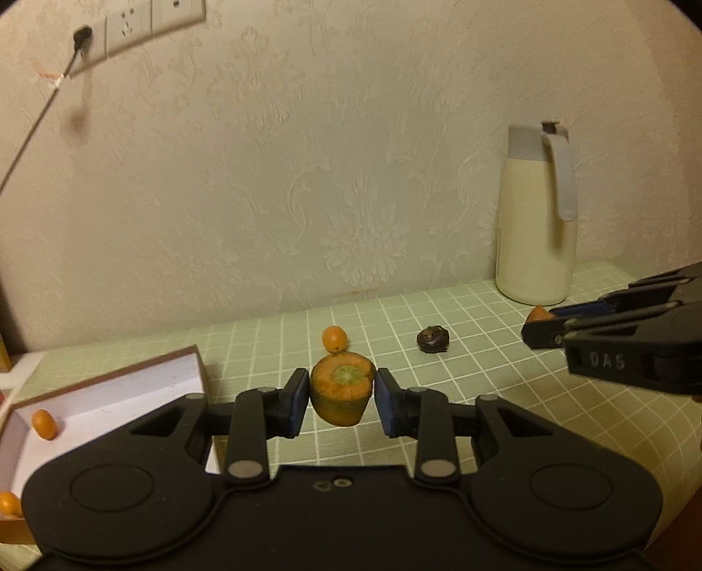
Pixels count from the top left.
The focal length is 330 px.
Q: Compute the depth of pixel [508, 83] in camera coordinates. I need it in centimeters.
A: 41cm
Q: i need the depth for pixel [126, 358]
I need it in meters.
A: 0.42m
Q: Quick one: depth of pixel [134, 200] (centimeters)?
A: 42cm
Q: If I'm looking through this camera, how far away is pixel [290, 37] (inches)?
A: 14in
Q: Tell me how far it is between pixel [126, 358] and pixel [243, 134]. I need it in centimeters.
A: 38cm
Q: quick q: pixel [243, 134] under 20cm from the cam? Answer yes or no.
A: no
